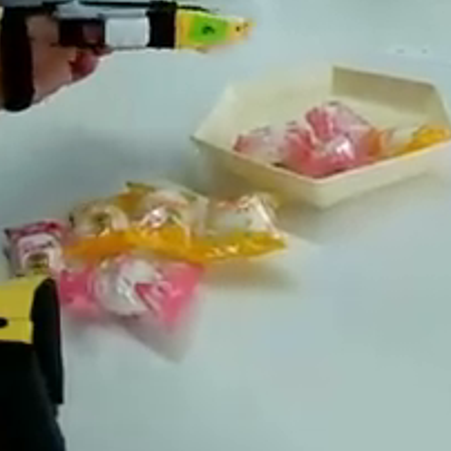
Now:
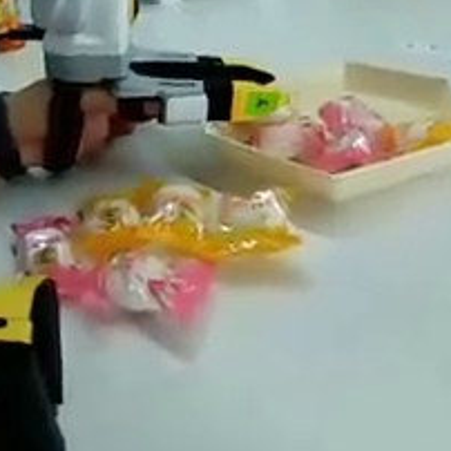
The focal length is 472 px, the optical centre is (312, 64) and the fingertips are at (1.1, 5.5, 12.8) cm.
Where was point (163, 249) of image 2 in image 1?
[151, 253]
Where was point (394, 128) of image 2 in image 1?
[379, 133]
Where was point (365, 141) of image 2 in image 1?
[349, 146]
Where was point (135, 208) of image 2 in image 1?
[123, 213]
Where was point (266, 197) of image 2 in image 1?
[252, 202]
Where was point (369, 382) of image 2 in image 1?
[352, 383]
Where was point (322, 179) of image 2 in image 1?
[306, 184]
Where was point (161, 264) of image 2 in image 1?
[149, 268]
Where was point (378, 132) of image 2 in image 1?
[364, 137]
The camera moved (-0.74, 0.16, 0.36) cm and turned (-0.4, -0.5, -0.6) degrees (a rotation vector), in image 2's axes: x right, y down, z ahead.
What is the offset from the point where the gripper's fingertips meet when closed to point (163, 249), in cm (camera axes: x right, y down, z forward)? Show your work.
Match in image 1: (151, 253)
Lens distortion: too large to triangulate
Estimated depth ≈ 23.2 cm
Right of the camera ≈ -8.1 cm
Down from the camera ≈ 10.0 cm
Offset = (right, down, depth) − fingertips = (-8.1, 10.0, 23.2) − (1.1, 5.5, 12.8) = (-9.2, 4.5, 10.4) cm
Between the fingers? no
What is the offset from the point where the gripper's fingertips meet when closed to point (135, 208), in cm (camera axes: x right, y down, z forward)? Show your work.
Match in image 1: (123, 213)
Lens distortion: too large to triangulate
Estimated depth ≈ 26.4 cm
Right of the camera ≈ -10.9 cm
Down from the camera ≈ 8.8 cm
Offset = (right, down, depth) − fingertips = (-10.9, 8.8, 26.4) − (1.1, 5.5, 12.8) = (-12.0, 3.3, 13.6) cm
Between the fingers? no
